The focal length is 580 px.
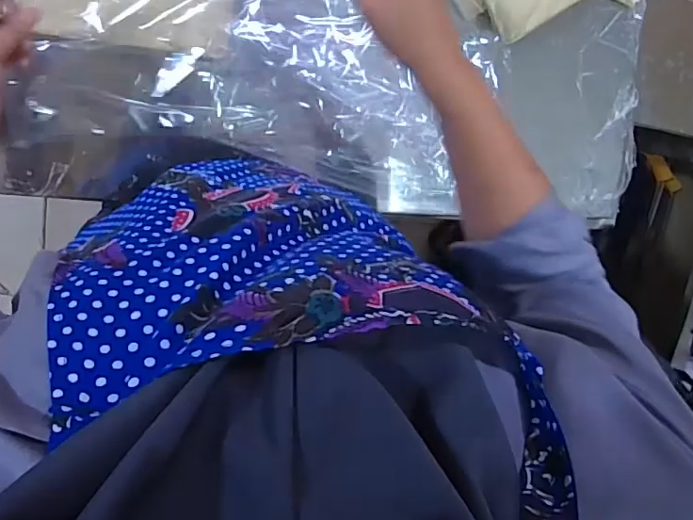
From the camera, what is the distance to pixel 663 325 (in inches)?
66.54

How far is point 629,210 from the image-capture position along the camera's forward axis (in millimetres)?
1417

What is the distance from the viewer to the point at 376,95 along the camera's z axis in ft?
1.938

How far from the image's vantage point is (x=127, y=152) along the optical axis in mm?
531

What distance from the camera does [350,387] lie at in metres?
0.213

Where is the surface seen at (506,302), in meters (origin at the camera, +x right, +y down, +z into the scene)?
(0.121, 0.035, 0.423)

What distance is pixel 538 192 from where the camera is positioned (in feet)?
1.313

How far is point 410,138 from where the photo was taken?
61.8 centimetres

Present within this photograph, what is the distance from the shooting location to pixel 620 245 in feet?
4.860

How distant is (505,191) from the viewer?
1.295 feet
